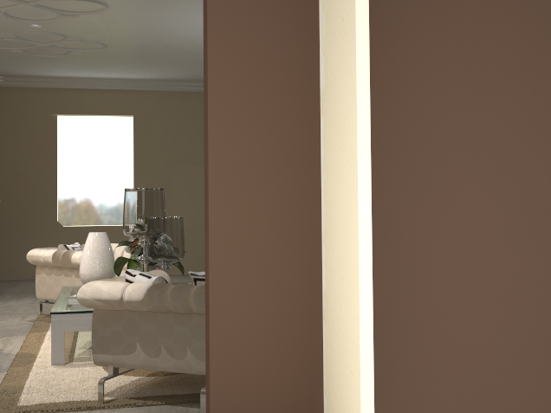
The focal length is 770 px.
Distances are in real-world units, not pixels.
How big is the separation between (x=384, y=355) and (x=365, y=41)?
39 cm

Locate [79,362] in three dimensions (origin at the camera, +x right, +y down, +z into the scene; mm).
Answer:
(-1107, 878, 4387)

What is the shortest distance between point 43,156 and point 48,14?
11.3 feet

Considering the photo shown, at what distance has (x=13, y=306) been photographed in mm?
6811

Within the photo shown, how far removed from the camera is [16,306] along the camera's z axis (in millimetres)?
6807

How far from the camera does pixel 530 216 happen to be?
99 centimetres

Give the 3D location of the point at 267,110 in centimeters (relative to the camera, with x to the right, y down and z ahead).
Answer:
(-1, -12, 91)

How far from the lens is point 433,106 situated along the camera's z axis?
0.96 meters

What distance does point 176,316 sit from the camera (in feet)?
11.3

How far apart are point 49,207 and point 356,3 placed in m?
8.78

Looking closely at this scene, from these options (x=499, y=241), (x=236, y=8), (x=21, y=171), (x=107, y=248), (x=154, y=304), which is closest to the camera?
(x=236, y=8)

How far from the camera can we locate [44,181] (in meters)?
9.10

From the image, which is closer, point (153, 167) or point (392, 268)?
point (392, 268)

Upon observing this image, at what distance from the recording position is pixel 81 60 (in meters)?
7.92

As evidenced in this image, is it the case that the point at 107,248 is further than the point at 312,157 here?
Yes

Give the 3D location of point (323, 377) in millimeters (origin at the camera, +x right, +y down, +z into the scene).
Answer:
(58, 205, 934)

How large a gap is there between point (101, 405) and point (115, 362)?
0.66 feet

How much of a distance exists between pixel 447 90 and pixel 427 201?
143mm

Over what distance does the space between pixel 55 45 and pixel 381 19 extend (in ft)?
22.0

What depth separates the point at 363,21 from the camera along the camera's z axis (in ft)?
2.60

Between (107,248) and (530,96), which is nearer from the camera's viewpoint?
(530,96)

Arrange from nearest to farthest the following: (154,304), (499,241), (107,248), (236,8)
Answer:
1. (236,8)
2. (499,241)
3. (154,304)
4. (107,248)

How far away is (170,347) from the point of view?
3455 millimetres
